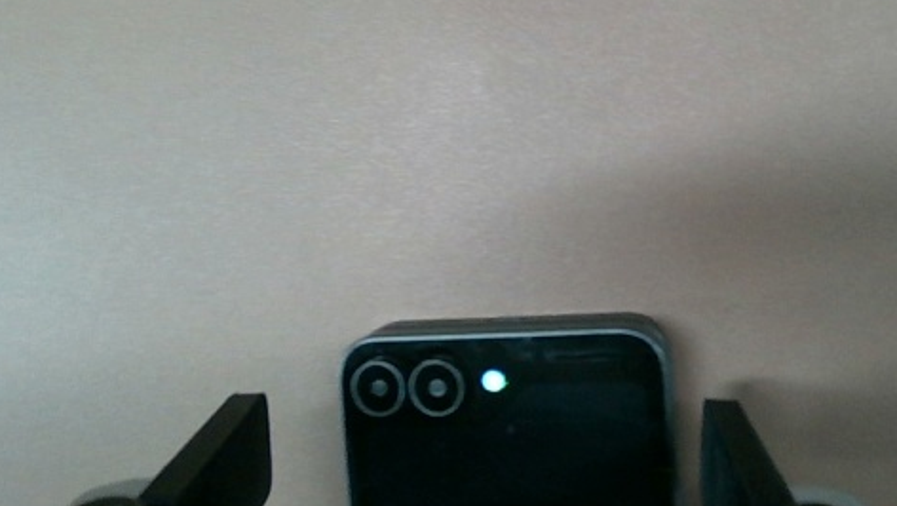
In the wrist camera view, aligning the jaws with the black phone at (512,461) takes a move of 0.2 inches right and 0.2 inches down.
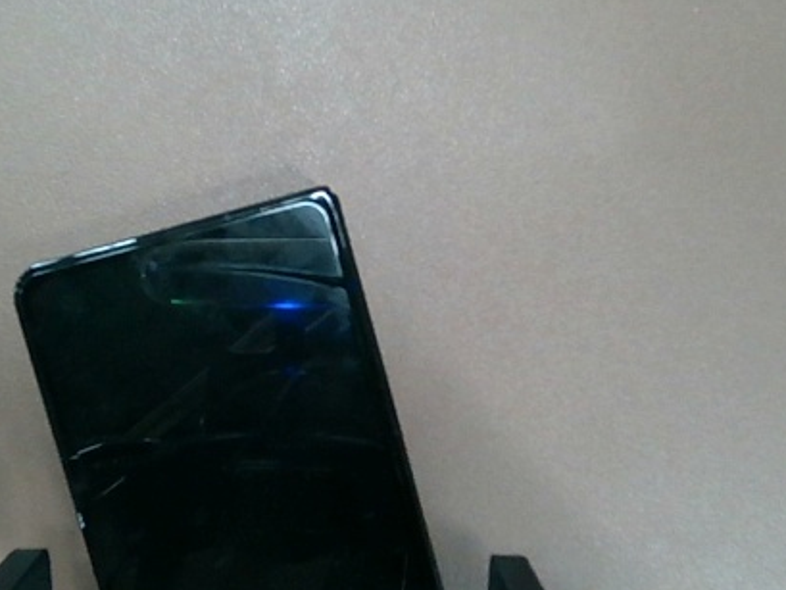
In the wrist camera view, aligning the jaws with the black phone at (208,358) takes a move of 0.5 inches left and 1.9 inches up.
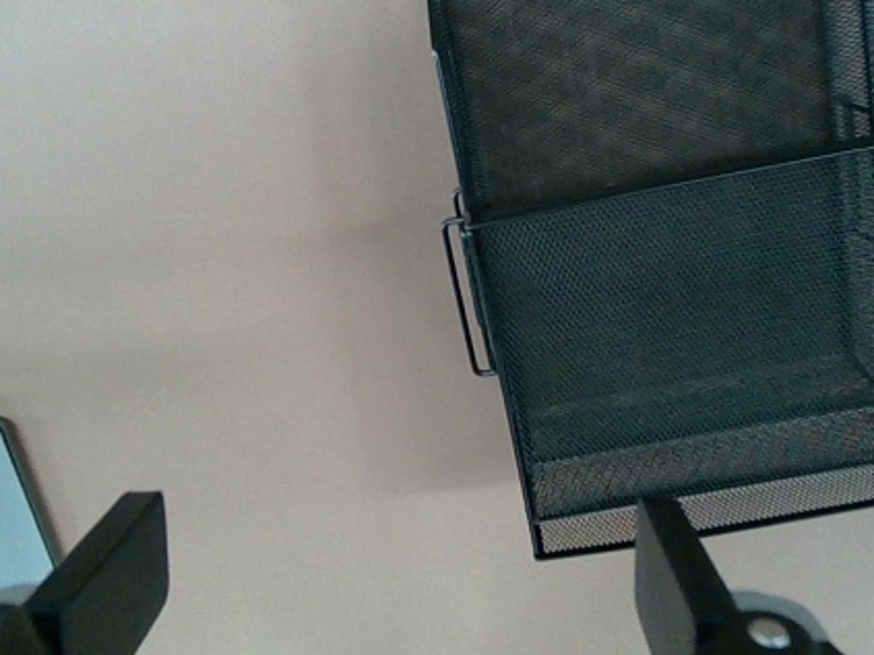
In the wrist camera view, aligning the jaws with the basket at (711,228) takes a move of 7.3 inches right and 0.5 inches up.
